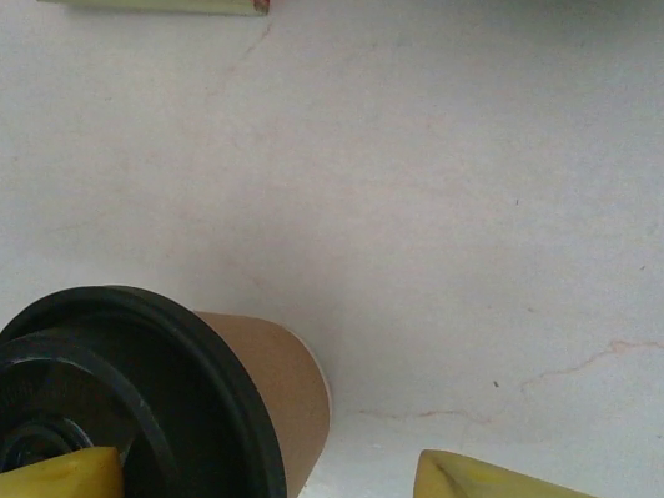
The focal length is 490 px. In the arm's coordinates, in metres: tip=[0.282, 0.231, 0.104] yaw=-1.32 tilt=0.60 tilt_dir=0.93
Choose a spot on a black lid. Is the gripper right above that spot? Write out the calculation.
Black lid: at (116, 366)
Going straight down, the gripper lands at: (269, 472)
Error right in the image ≈ -0.024 m
Error up in the image ≈ 0.022 m
Image right, in the arm's axes = (cos(yaw), sin(yaw)) = (cos(-1.32), sin(-1.32)) = (0.248, -0.969)
Image up, in the arm's axes = (-sin(yaw), cos(yaw)) = (0.969, 0.248)
Move = error right × image right + error up × image up = -0.024 × (0.248, -0.969) + 0.022 × (0.969, 0.248) = (0.015, 0.029) m
Target = tip + move = (0.282, 0.231) + (0.015, 0.029) = (0.297, 0.260) m
Length of the move = √(0.015² + 0.029²) = 0.033 m
Lined up (within 0.02 m)? 0.033 ≥ 0.02, so no
